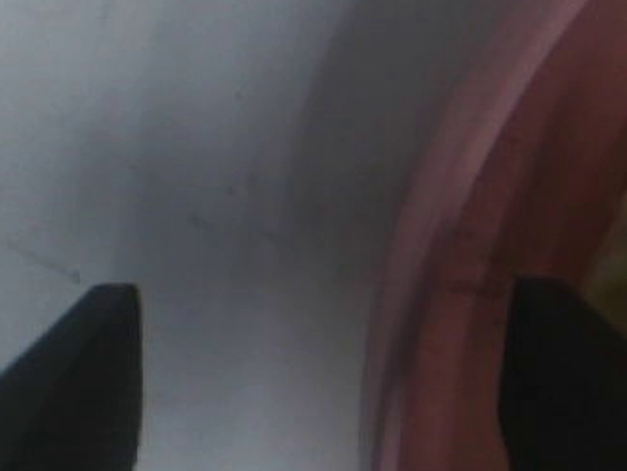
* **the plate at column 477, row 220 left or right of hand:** right
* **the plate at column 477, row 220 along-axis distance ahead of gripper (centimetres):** 1.6
